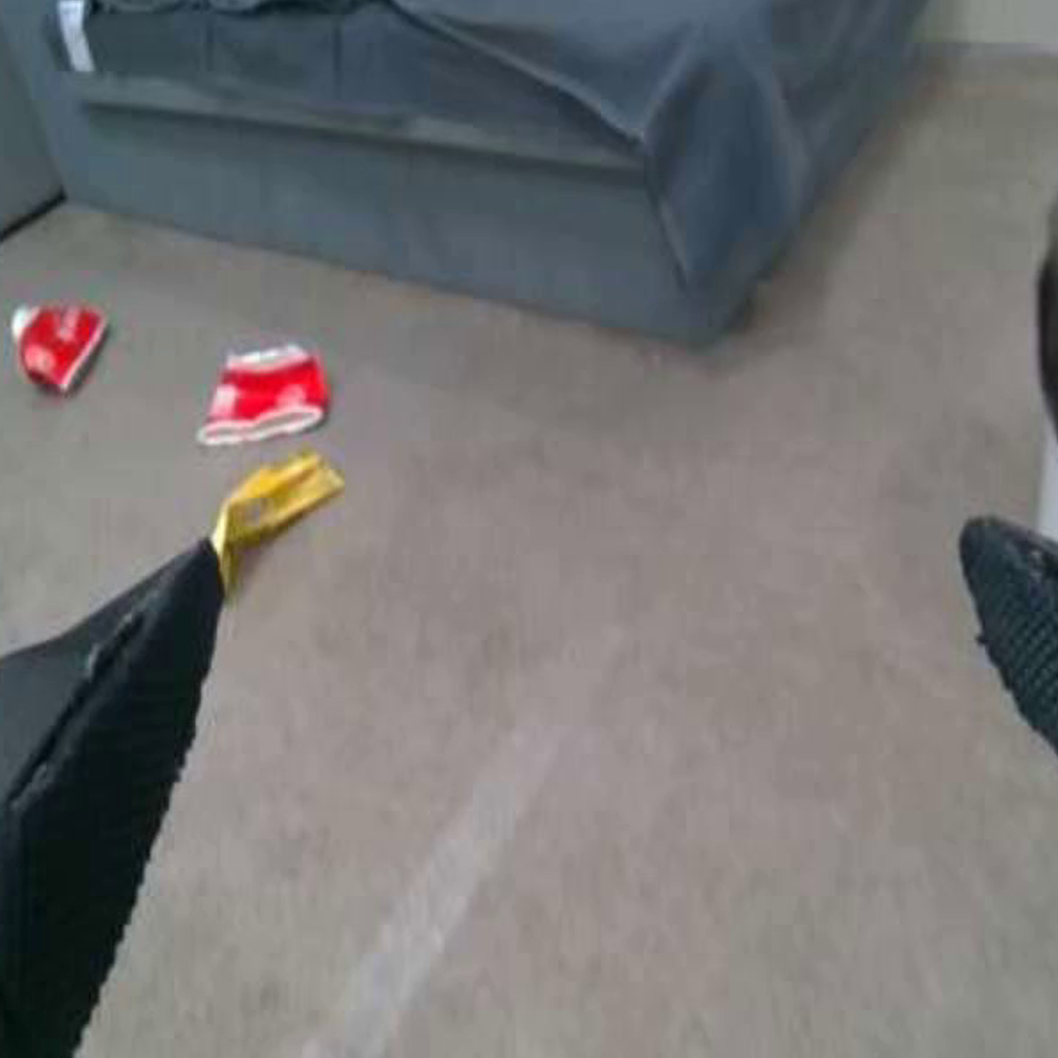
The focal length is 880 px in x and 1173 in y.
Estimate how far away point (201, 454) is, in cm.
103.9
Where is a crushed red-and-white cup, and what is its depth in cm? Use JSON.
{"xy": [269, 393], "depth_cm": 106.7}
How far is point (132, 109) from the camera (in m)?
1.424
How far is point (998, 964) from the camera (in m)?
0.515
